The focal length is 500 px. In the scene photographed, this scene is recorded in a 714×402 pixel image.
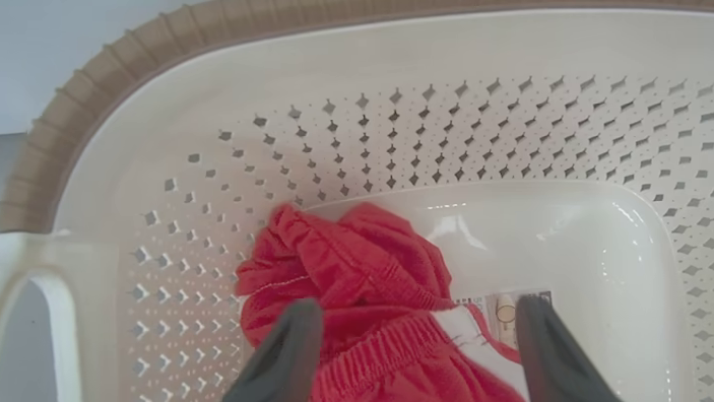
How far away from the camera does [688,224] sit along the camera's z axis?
0.208 meters

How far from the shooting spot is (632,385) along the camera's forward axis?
22.4cm

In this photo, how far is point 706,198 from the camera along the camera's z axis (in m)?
0.198

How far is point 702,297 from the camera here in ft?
0.662

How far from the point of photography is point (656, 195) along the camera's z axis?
22.0 centimetres

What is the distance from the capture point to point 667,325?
217mm

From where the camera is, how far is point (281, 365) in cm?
8.6

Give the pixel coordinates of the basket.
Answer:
(683, 141)
